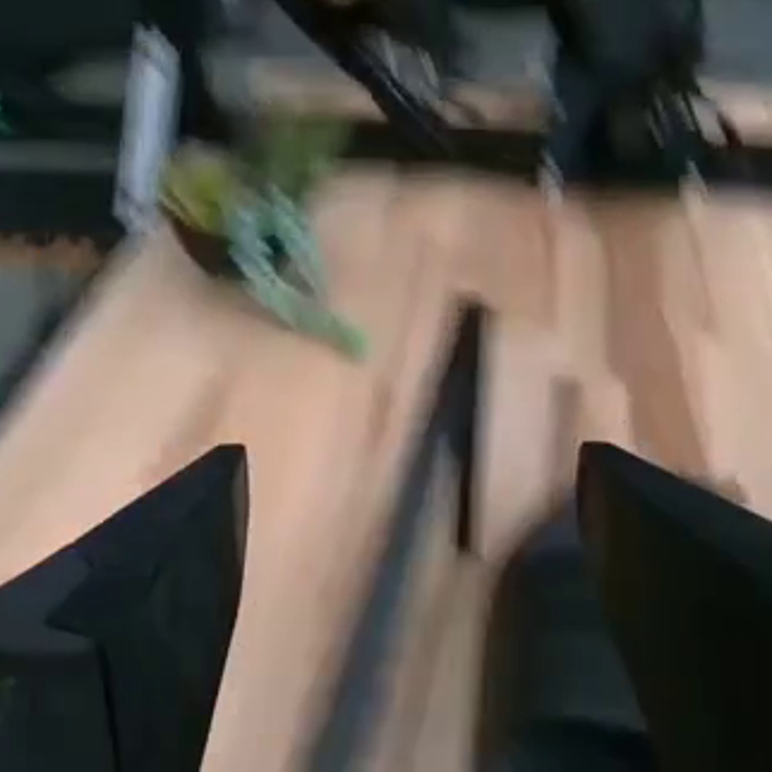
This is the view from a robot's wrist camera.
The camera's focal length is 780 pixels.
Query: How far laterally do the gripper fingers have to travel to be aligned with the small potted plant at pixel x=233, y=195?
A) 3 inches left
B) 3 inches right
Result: A) 3 inches left
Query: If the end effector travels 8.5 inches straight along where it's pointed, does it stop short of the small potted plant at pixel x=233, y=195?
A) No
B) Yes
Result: B) Yes
